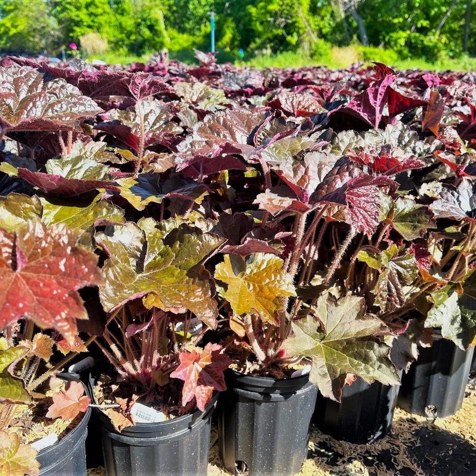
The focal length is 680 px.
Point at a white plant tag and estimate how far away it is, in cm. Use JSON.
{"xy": [146, 414], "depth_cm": 96.3}
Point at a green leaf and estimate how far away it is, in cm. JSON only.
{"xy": [158, 267], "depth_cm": 82.8}
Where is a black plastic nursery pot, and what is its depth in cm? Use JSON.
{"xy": [159, 446], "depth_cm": 95.8}
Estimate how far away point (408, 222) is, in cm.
94.9
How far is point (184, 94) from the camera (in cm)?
137.6
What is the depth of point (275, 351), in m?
1.05
